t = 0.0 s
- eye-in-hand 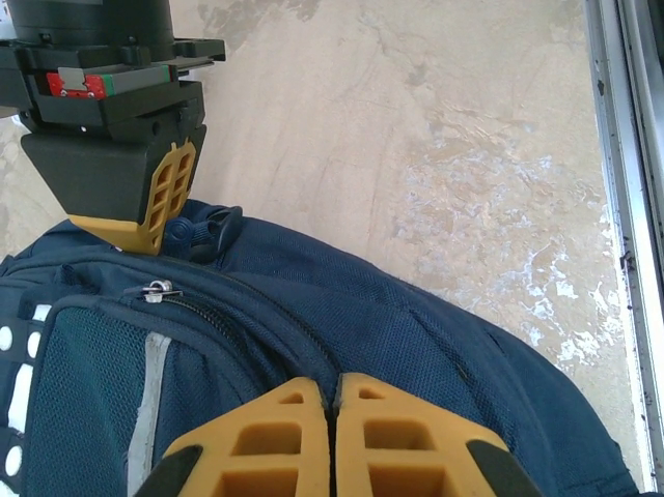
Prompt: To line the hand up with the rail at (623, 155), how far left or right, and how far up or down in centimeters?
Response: About 18.9 cm right and 1.0 cm up.

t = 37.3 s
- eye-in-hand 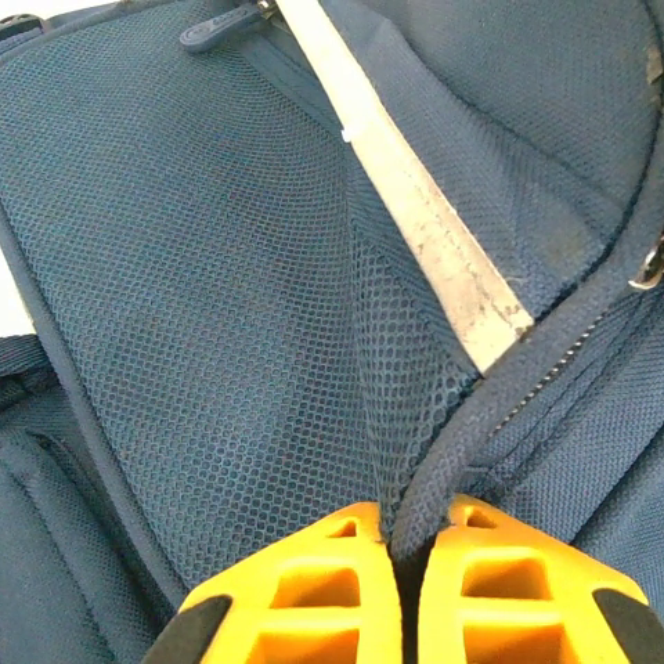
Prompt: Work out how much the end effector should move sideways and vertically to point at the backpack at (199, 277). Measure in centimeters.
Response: I'd say 5.8 cm left and 2.1 cm up.

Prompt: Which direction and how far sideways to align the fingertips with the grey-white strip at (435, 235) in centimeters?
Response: For the grey-white strip at (435, 235): 0.3 cm right.

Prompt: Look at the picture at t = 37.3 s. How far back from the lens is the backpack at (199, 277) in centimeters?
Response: The backpack at (199, 277) sits about 14.7 cm away.

